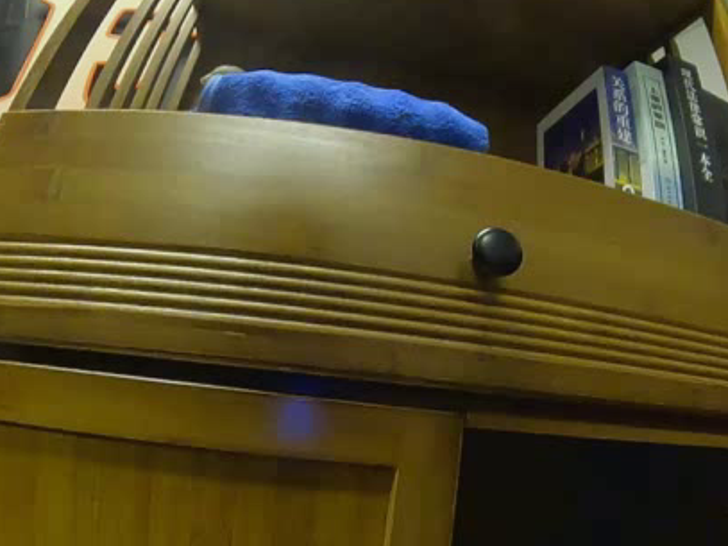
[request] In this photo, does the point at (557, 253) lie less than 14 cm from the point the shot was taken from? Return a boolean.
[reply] false
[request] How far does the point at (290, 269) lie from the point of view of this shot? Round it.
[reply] ~27 cm
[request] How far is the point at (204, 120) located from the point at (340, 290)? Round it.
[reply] ~13 cm
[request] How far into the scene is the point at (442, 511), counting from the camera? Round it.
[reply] ~25 cm
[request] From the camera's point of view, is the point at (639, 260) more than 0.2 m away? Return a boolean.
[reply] true
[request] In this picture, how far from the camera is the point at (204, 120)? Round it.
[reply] ~29 cm
